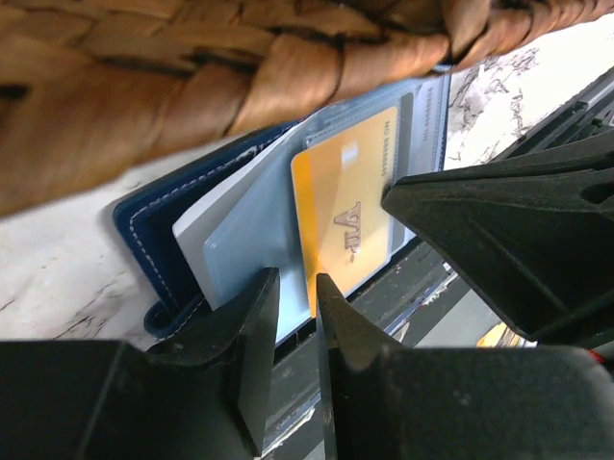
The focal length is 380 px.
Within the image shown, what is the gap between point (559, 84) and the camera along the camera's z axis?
0.947 feet

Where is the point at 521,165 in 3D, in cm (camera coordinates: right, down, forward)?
(7.7, -2.3, 13.4)

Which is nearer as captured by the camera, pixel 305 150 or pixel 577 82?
pixel 305 150

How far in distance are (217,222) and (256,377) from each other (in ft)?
0.154

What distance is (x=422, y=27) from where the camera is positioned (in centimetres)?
4.3

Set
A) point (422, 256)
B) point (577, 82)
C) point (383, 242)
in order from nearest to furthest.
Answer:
point (383, 242) → point (422, 256) → point (577, 82)

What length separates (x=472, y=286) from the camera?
154 millimetres

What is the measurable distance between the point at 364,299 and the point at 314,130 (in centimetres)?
13.6

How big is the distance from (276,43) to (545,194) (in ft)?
0.369

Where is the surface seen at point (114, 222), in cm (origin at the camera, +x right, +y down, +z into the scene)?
(-5.2, -0.2, 10.1)

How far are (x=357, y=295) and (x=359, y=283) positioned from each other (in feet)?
0.123

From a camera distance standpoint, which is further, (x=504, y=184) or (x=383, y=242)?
(x=383, y=242)

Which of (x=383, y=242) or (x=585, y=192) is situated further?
(x=383, y=242)

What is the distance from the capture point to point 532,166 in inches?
5.15

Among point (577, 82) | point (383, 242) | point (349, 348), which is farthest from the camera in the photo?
point (577, 82)

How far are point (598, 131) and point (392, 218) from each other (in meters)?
0.318

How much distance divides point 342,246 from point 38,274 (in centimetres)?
10.9

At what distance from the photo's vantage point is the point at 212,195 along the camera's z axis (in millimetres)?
111

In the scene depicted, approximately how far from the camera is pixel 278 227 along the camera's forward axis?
138mm

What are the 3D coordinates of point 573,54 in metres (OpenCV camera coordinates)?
(0.199, -0.131, 0.279)

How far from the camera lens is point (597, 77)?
1.135ft

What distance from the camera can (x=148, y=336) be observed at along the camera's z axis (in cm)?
13.0

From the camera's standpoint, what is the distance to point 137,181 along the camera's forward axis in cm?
10.4
